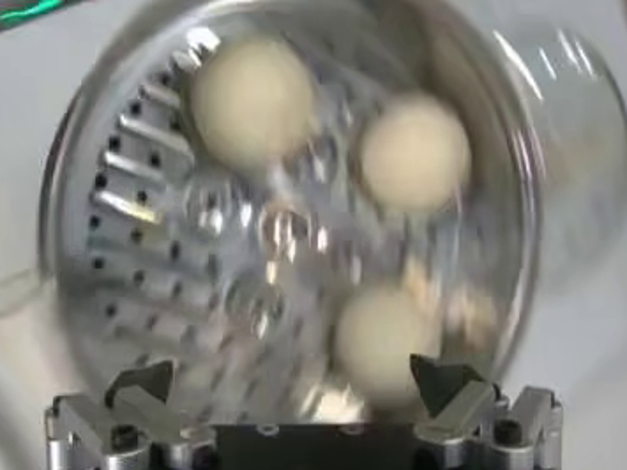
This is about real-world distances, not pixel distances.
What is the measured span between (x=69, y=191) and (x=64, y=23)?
205 mm

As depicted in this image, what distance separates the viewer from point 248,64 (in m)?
0.315

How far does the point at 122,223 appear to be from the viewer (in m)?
0.330

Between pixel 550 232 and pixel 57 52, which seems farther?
pixel 550 232

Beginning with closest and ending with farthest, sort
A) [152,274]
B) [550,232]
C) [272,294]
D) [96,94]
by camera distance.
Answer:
[96,94], [152,274], [272,294], [550,232]

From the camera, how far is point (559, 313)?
0.701m

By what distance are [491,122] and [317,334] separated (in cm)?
17.9

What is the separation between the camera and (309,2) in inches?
14.43

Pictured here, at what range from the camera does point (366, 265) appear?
40.6 cm

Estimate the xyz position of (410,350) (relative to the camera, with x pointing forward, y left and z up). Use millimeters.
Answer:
(364, -59, -71)

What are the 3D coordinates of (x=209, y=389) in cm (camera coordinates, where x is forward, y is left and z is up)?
(36.2, 6.6, -9.7)

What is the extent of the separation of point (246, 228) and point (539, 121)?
0.440m

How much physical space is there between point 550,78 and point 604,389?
37.1 cm

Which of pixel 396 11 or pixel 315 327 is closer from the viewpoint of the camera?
pixel 396 11

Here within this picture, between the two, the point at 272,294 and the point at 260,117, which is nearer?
the point at 260,117

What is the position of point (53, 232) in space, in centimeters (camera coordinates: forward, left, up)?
(30.2, 13.9, 0.1)

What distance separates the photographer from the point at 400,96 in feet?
1.339

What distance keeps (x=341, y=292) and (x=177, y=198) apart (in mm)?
129

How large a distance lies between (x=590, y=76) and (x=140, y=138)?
0.572 meters

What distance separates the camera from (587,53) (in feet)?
2.277

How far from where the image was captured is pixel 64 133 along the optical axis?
300mm

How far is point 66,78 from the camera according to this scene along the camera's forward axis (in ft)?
1.470

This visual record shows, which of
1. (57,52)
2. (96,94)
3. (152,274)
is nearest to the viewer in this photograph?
(96,94)
